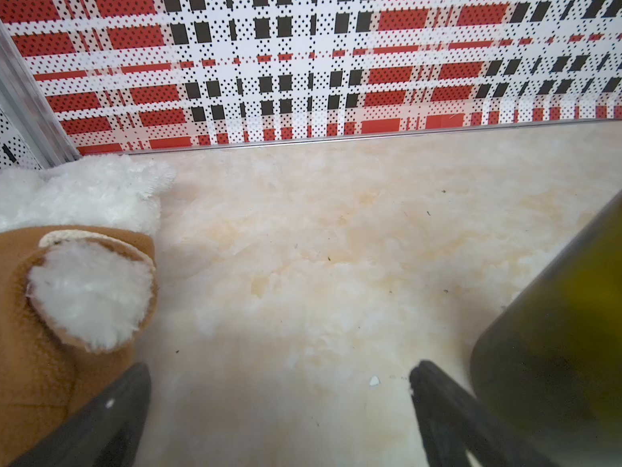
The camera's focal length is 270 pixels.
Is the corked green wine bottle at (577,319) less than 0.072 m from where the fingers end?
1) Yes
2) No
2

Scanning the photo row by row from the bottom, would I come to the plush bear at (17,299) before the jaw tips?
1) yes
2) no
2

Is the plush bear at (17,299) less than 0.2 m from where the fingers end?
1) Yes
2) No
1

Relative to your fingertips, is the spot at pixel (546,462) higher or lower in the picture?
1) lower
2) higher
1

